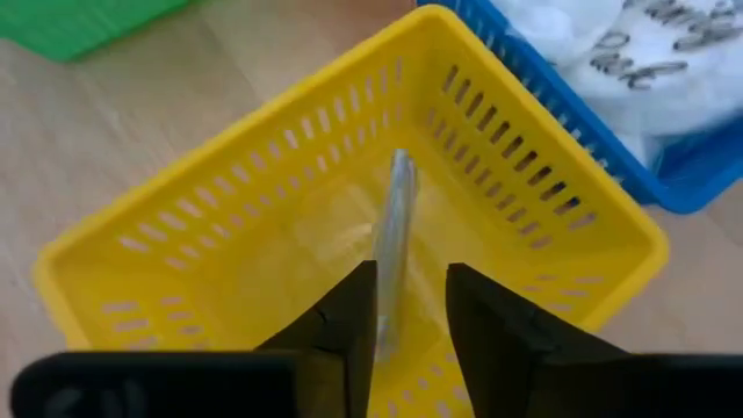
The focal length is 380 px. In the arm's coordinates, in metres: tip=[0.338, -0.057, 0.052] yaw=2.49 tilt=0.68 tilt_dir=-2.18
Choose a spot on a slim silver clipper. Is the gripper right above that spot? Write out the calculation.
Slim silver clipper: pixel (395, 232)
Where the gripper would land: (401, 294)
Offset right in the picture ≈ -0.003 m
Offset up in the picture ≈ 0.024 m
Picture right, in the arm's axes = (cos(yaw), sin(yaw)) = (cos(2.49), sin(2.49)) = (-0.795, 0.606)
Picture up, in the arm's axes = (-sin(yaw), cos(yaw)) = (-0.606, -0.795)
Move = offset right × picture right + offset up × picture up = -0.003 × (-0.795, 0.606) + 0.024 × (-0.606, -0.795) = (-0.012, -0.021) m
Goal = tip + move = (0.338, -0.057) + (-0.012, -0.021) = (0.326, -0.078) m
Distance to move = √((-0.012)² + (-0.021)²) = 0.024 m
Lined up (within 0.02 m)? 0.024 ≥ 0.02, so no
